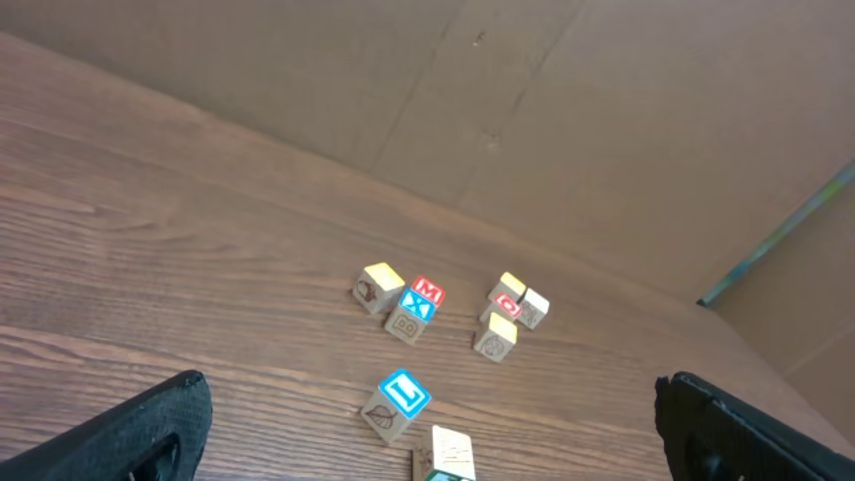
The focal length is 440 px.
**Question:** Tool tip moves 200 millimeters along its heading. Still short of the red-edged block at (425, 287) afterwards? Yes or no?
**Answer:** Yes.

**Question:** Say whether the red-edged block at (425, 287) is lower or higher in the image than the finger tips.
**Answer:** Higher.

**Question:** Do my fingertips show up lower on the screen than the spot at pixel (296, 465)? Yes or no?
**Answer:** No.

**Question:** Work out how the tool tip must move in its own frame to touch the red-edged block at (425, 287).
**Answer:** 3 millimeters to the left; 144 millimeters down; 273 millimeters forward.

